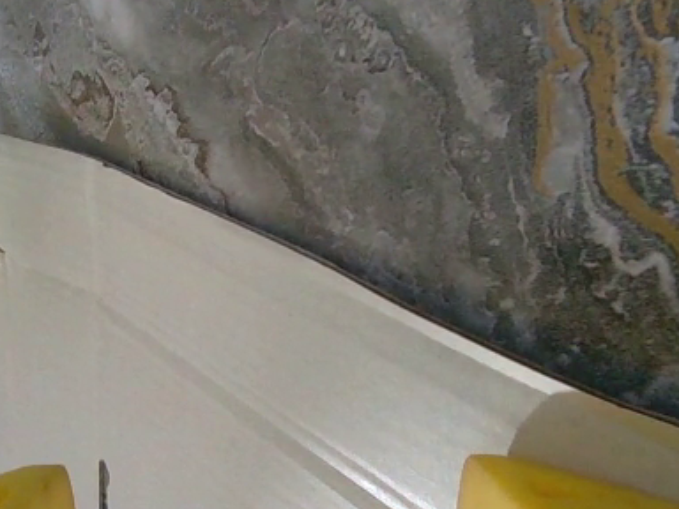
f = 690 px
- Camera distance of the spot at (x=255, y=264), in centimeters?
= 12.4
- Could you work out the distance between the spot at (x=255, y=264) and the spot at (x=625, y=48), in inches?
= 2.7
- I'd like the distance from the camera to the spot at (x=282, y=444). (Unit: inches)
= 5.1
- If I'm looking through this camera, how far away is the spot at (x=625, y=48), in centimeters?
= 7.7
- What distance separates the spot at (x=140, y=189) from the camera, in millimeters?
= 146
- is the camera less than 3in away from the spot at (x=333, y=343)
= Nope.
